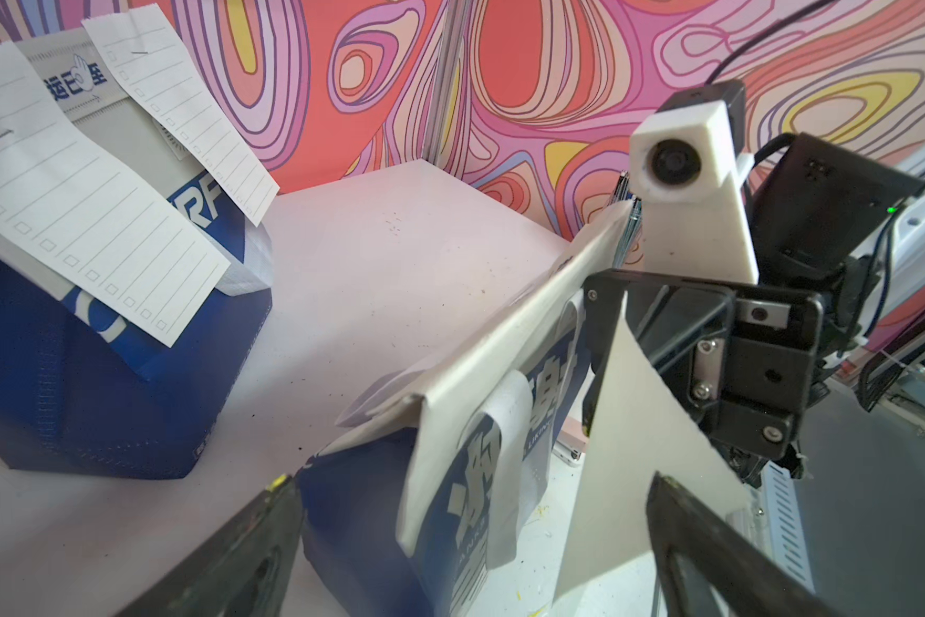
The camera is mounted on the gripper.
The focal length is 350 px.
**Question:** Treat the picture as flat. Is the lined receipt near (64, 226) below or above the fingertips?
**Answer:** above

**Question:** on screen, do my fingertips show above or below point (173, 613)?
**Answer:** above

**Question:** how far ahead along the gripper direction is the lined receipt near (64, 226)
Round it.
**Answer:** 11 cm

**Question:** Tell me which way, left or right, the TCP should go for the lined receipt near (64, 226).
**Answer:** left

